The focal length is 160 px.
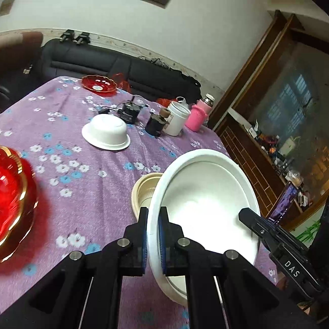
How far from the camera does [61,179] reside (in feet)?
0.787

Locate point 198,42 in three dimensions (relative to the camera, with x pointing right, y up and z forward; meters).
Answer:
(0.421, 1.398, 1.339)

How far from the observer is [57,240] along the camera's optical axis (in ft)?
0.548

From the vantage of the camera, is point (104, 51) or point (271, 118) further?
point (271, 118)

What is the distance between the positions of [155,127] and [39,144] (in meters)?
0.344

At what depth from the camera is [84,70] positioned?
110.6cm

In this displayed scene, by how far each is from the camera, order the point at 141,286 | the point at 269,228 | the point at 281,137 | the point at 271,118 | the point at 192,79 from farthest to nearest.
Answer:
the point at 192,79 → the point at 271,118 → the point at 281,137 → the point at 141,286 → the point at 269,228

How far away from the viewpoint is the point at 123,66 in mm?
1211

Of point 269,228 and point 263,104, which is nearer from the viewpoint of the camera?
point 269,228

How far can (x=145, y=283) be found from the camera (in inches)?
7.42

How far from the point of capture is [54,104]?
1.196ft

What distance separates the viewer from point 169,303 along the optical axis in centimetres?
17.5

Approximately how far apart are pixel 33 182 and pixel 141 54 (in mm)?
1693

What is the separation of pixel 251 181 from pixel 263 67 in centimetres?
118.1

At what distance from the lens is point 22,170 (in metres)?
0.145

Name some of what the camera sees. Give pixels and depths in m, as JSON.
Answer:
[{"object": "cream bowl", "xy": [144, 190], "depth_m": 0.291}, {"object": "upturned small white bowl", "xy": [106, 133], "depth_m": 0.338}, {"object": "large white bowl", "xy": [204, 197], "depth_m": 0.172}, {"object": "purple flowered tablecloth", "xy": [83, 202], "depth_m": 0.235}]

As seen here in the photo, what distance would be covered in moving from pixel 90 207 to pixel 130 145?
0.212 metres

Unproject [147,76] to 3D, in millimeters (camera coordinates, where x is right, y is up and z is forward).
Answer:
(-157, 867, 1342)
